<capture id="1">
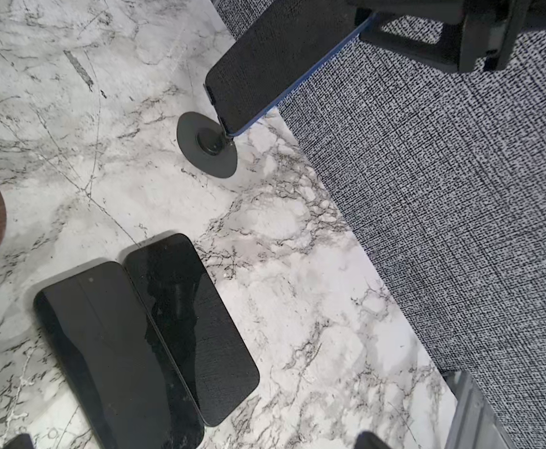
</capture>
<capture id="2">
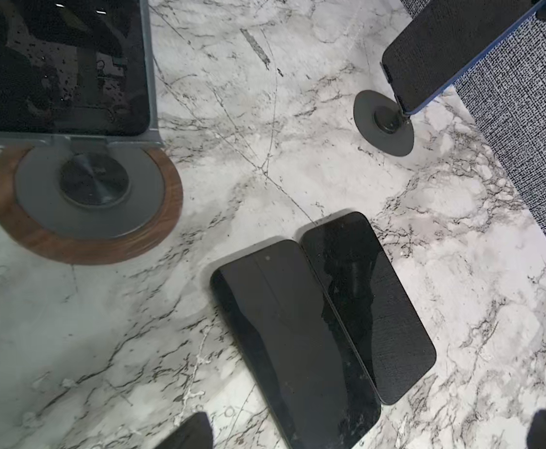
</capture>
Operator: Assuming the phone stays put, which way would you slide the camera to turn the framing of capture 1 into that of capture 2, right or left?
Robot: Left
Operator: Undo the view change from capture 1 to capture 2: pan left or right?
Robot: Right
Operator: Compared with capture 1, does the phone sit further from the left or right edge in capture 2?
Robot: Left
